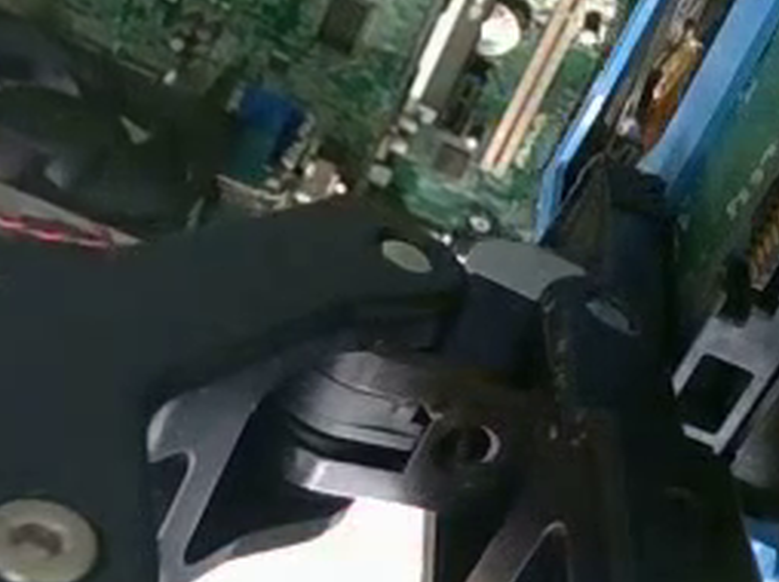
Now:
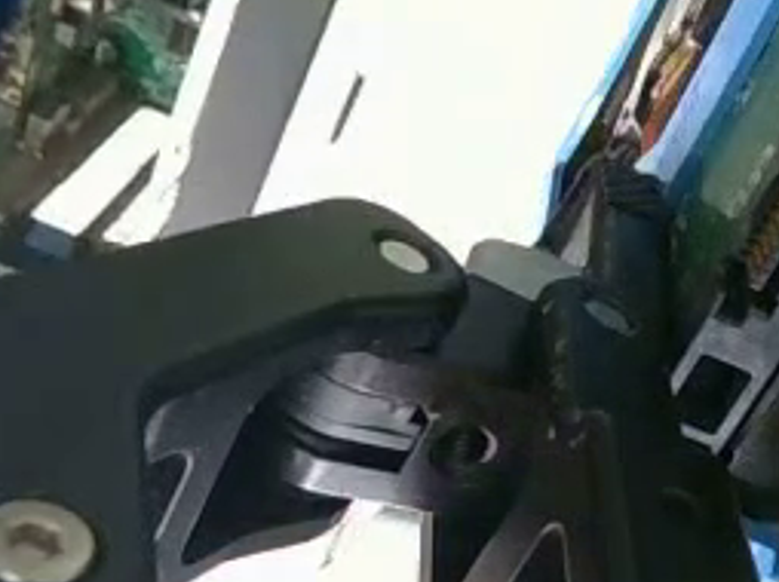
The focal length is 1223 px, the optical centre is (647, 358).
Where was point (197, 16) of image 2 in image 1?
[473, 143]
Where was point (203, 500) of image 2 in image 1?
on the gripper
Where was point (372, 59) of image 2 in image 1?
hidden
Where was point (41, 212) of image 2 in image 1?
hidden
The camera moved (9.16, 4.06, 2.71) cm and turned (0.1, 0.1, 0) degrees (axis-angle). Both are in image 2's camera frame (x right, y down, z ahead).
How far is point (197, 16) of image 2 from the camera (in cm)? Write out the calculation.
Same point in image 1: (473, 143)
Lens distortion: small
Corrected for the turn = (473, 143) rotated by (-0.1, -0.1, 0) degrees = (471, 145)
Disparity in x = 471 − 197 = 274 px
Pixels from centre = 471 − 647 = -176 px
Depth = (focal length × move right − pixels from centre × move ahead) ÷ disparity = (1223 × 9.16 − (-176) × 2.71) ÷ 274 = (11202.68 − (-476.96)) ÷ 274 = 11679.64 ÷ 274 = 42.6 cm
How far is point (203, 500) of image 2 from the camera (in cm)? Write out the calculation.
Same point in image 1: it moves with the camera, so can't triangulate
Estimated depth ≈ 9.7 cm
